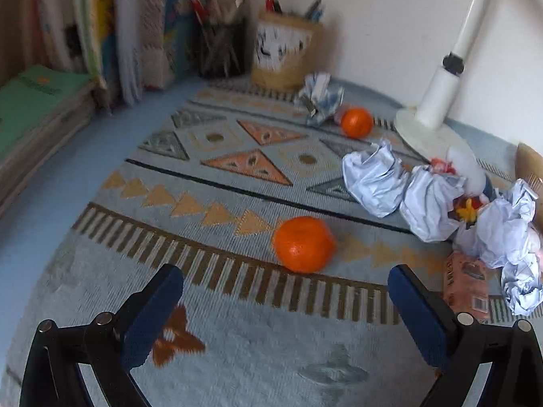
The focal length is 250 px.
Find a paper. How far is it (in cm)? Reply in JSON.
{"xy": [374, 176], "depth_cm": 18.1}
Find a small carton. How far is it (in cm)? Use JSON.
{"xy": [466, 273], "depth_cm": 14.4}
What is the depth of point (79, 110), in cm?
20.1
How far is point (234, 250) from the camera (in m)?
0.15
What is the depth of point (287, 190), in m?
0.20
